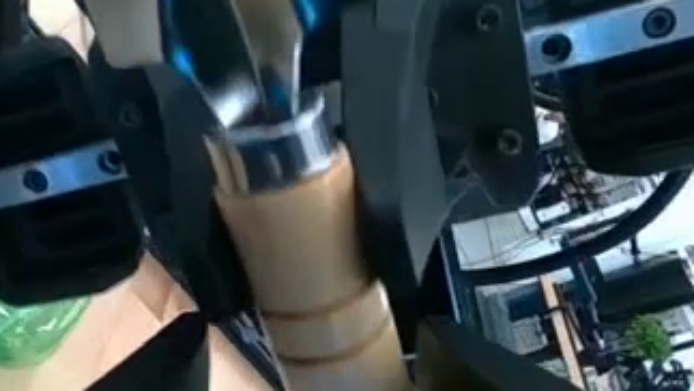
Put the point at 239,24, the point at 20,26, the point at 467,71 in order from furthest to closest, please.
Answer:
the point at 20,26 → the point at 467,71 → the point at 239,24

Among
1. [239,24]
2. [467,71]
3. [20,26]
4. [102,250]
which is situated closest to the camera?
[239,24]

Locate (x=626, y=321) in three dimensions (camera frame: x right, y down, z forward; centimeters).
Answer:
(157.0, 72.2, 416.1)

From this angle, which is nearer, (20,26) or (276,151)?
(276,151)

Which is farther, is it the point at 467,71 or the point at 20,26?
the point at 20,26

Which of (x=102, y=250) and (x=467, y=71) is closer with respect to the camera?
(x=467, y=71)

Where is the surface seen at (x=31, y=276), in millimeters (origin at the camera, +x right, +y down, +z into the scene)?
(-82, 21, 172)

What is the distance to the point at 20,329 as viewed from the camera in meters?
0.391

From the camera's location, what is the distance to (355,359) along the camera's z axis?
3.71 inches

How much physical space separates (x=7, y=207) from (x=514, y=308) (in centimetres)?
405.3

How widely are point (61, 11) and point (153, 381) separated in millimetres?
670

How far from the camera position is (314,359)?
0.308 ft

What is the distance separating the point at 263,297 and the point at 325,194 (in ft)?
0.055

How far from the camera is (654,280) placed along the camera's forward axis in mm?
4185

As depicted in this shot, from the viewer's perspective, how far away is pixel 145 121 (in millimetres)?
164

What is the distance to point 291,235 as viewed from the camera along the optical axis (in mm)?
88

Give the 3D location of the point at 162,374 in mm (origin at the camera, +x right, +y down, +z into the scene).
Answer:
(-22, 21, 78)

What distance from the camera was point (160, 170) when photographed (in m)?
0.166

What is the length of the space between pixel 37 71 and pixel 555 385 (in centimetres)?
13.3

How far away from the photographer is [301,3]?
0.087 meters

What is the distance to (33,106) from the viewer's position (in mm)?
159

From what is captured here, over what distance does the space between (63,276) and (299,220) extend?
0.376 ft
